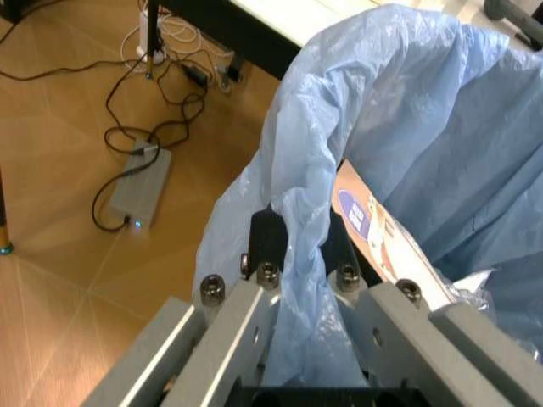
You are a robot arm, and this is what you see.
Tell me which of pixel (116, 94) and pixel (253, 52) sits nearer to the lens.
[A] pixel (253, 52)
[B] pixel (116, 94)
[A]
Depth-wise, which is further back, pixel (260, 87) or pixel (104, 60)?
[A] pixel (104, 60)
[B] pixel (260, 87)
[B]
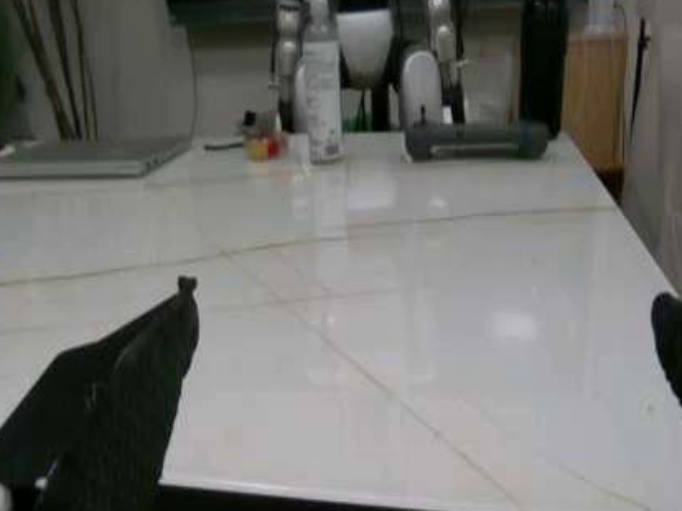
Tell me which of pixel (323, 182) and the tabletop located at (391, 314) sits nearer to the lens.
[A] the tabletop located at (391, 314)
[B] pixel (323, 182)
[A]
Depth-wise, which is further back, pixel (206, 447) or pixel (56, 505)?
[A] pixel (56, 505)
[B] pixel (206, 447)
[B]
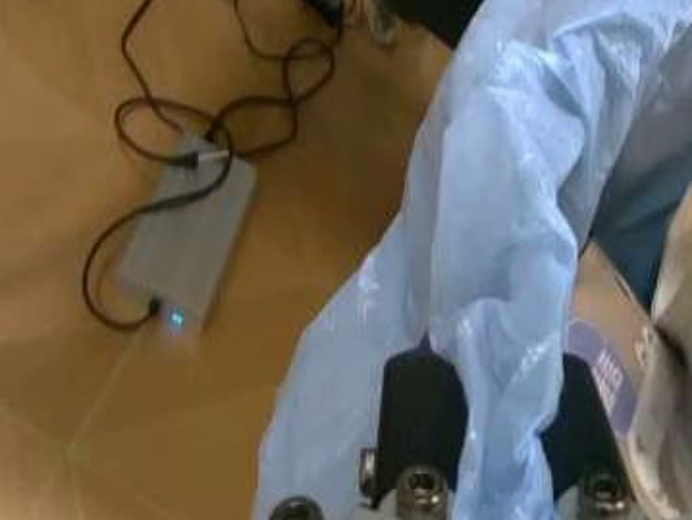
Tell me which of pixel (110, 18) and pixel (105, 220) sits nearer to the lens.
[A] pixel (105, 220)
[B] pixel (110, 18)
[A]
Depth-wise, which is further back, pixel (492, 72) or pixel (238, 291)?
[A] pixel (492, 72)
[B] pixel (238, 291)
[B]
